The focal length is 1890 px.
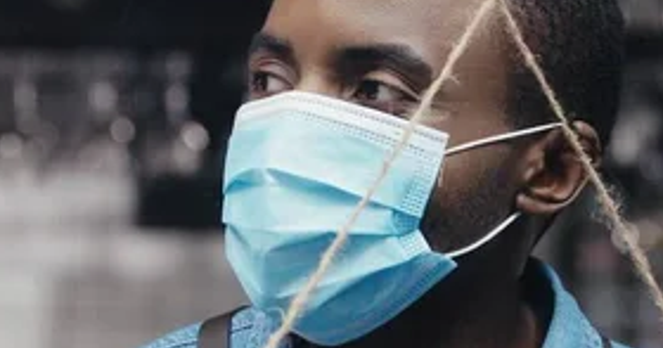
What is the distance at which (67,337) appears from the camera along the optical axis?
5.40 meters

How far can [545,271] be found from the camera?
140 cm

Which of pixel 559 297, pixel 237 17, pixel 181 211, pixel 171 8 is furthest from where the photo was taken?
pixel 181 211

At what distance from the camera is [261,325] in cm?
126

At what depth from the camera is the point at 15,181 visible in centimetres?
557

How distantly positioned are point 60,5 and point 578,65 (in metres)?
2.95

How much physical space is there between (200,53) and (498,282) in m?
1.24

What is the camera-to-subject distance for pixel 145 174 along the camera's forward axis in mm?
4859

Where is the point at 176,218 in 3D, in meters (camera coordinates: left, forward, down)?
(0.43, 5.22, 0.12)

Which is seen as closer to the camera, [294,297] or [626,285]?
[294,297]

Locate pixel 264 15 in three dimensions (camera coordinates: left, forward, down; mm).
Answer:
(47, 1333, -111)

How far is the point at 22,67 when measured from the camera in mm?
4616

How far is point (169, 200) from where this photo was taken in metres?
5.11

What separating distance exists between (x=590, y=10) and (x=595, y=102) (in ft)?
0.22

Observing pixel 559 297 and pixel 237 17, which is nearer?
pixel 559 297

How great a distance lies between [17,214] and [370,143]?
468 cm

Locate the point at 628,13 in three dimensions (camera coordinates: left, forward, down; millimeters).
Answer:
(-234, 1505, -127)

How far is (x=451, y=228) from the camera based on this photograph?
1.22 m

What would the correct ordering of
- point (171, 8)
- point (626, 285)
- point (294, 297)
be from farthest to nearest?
point (171, 8) > point (626, 285) > point (294, 297)

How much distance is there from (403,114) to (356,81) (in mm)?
37

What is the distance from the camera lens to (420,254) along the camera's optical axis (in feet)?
3.90

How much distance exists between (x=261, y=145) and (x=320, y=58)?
0.08m

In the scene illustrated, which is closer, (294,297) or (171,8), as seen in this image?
(294,297)
